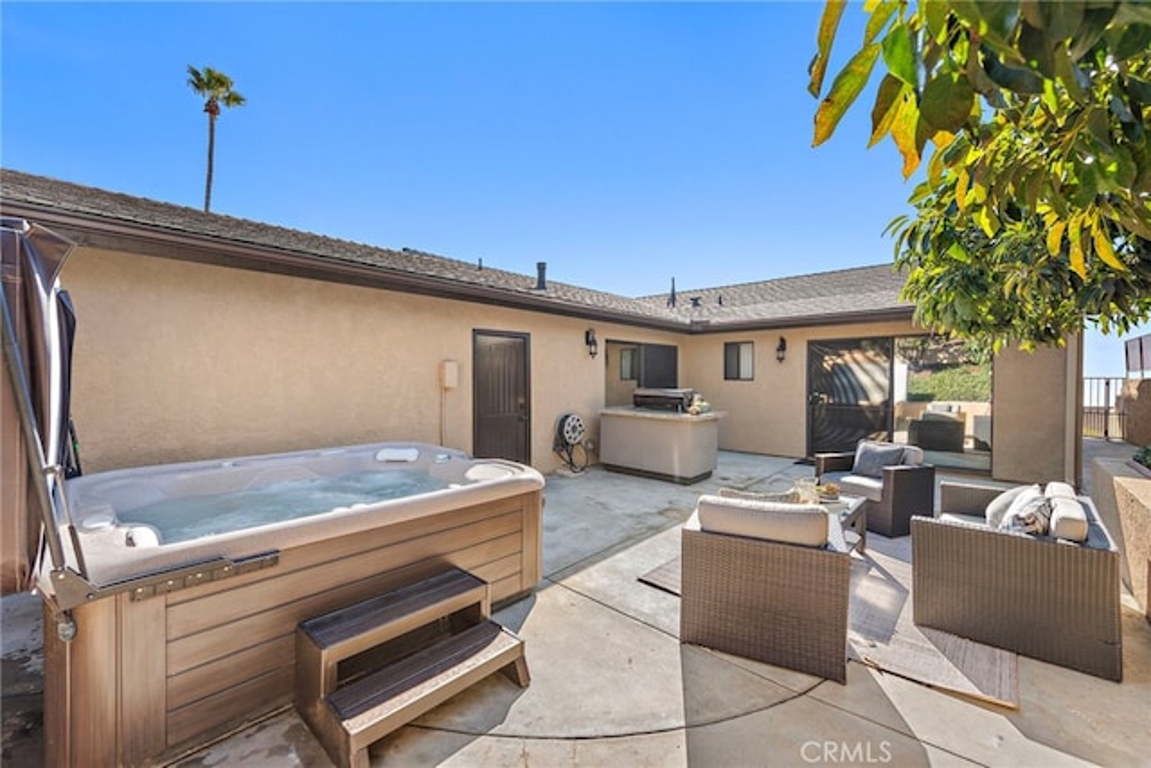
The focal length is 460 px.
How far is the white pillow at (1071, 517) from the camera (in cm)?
279.7
